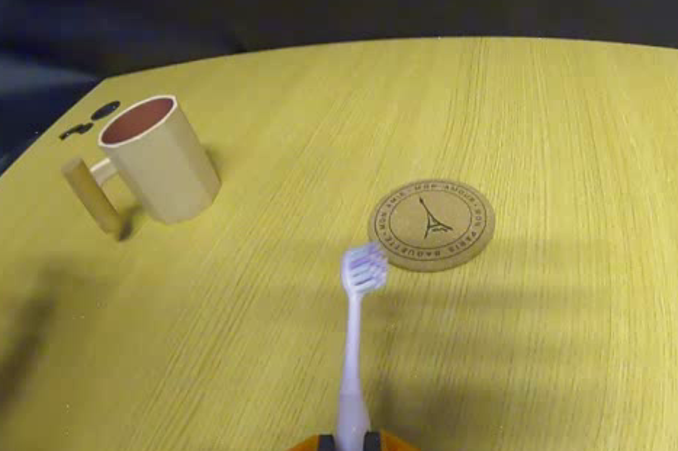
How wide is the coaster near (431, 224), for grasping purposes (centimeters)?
Best guess: 9.0 centimeters.
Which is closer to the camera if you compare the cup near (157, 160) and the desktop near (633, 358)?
The desktop.
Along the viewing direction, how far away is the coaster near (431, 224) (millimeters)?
Approximately 343 millimeters.
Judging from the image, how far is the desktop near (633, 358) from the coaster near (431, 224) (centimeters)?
Best guess: 18.1 centimeters.
